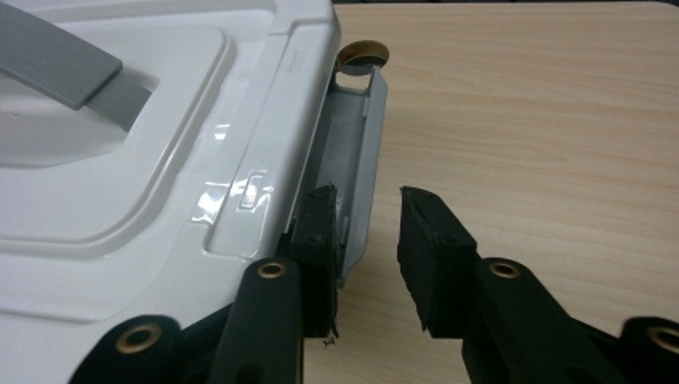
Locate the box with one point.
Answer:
(160, 160)

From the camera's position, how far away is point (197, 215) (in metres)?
0.100

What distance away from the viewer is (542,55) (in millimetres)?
277

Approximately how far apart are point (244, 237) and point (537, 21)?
1.071 ft

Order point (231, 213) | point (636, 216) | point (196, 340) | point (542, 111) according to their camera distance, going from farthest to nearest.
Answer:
1. point (542, 111)
2. point (636, 216)
3. point (231, 213)
4. point (196, 340)

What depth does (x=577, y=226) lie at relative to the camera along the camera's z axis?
0.201m

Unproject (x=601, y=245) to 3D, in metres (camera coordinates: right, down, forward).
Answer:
(0.146, 0.030, 0.192)

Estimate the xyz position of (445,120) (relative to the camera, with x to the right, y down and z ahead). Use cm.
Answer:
(8.0, -5.3, 26.1)

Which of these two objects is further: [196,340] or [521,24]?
[521,24]

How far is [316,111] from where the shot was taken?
13.1 cm

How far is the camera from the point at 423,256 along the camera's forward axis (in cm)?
8.1

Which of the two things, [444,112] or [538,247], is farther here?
[444,112]

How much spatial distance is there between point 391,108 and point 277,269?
0.229 metres

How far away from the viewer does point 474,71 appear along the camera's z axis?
28.2cm

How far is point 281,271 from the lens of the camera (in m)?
0.070

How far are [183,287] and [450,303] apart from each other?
0.065 metres

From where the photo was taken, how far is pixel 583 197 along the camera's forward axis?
0.209 m

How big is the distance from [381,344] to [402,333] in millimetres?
13
